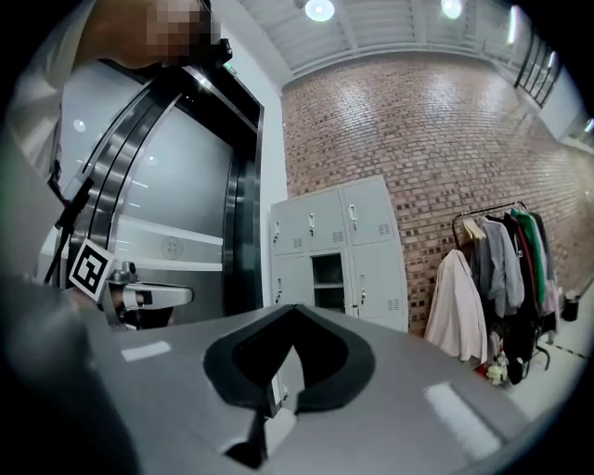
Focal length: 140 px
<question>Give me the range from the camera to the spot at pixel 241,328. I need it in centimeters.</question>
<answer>6.3 cm.</answer>
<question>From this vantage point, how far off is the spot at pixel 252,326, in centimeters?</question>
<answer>6.8 cm.</answer>
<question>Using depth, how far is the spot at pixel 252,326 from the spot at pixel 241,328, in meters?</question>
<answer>0.007 m.</answer>
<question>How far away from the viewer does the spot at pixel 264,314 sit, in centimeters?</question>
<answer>8.6 cm.</answer>
